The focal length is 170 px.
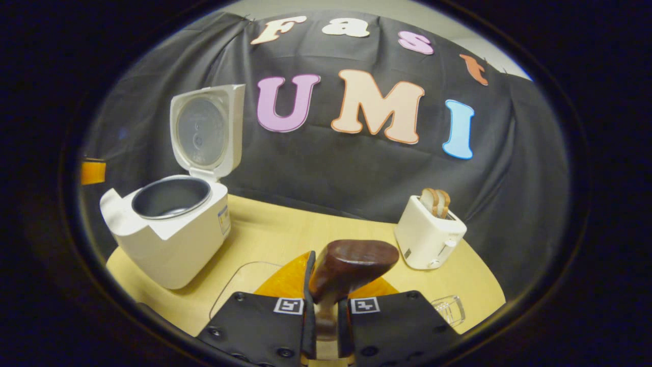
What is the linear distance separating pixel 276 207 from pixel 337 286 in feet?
1.830

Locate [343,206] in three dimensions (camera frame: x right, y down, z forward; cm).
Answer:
(7.9, 8.9, 70.9)

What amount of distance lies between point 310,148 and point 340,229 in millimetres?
371

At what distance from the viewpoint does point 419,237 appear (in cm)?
33.9

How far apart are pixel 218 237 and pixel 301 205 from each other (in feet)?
1.548

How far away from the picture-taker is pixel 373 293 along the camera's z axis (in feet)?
0.256

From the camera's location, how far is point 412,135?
1.839 feet

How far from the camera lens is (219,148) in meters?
0.292

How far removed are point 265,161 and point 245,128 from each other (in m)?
0.213

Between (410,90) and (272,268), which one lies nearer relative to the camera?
(272,268)

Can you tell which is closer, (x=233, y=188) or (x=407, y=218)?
(x=407, y=218)

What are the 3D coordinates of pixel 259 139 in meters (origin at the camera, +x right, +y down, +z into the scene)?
(-0.295, -0.248, 0.657)

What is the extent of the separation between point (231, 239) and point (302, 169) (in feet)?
1.387

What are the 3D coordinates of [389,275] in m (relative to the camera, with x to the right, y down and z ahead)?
(0.158, 0.241, 0.323)

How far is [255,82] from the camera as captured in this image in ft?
1.740

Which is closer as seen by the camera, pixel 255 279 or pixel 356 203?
pixel 255 279

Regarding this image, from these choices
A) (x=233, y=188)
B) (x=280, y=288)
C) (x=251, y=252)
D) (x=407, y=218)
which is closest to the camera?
(x=280, y=288)

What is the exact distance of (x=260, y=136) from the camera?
65.2 cm

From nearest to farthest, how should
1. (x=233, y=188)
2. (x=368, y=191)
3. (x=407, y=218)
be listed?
(x=407, y=218)
(x=368, y=191)
(x=233, y=188)

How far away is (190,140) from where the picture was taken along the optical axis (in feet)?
0.939

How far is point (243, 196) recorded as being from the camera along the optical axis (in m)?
0.767

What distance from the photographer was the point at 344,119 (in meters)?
0.573

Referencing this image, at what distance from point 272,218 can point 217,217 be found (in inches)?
9.68
